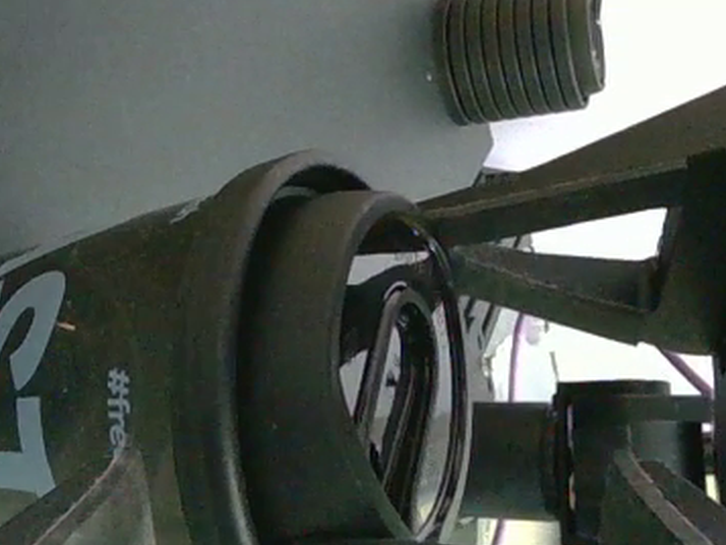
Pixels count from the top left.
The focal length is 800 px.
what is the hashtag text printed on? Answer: the side of the large dark cylinder
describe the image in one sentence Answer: A sideways close-up of a large dark cylindrical container with pale lettering and a black rimmed top, beside a plain grey surface, with a ribbed dark cylinder and black mechanical parts against a bright background.
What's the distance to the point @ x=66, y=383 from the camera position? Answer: 13cm
